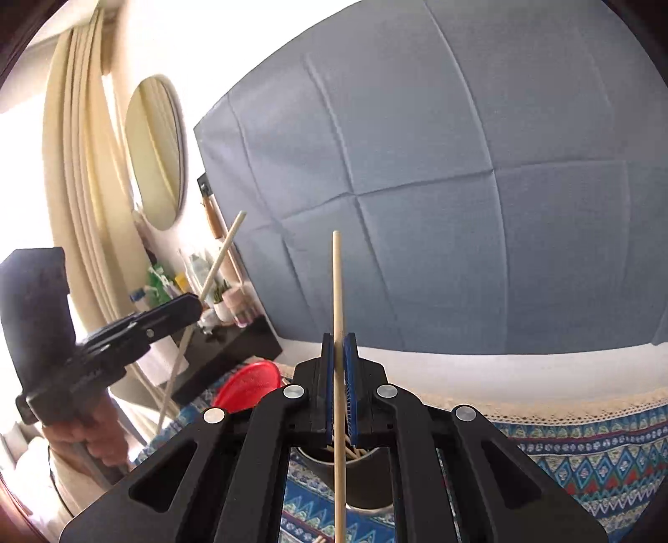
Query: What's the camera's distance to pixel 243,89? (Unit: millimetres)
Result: 377 mm
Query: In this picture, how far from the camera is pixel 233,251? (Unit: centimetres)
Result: 61.9 cm
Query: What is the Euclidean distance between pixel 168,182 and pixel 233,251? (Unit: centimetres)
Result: 35.6 cm
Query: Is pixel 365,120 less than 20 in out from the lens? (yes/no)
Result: yes
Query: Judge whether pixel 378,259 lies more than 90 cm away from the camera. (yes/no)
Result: no
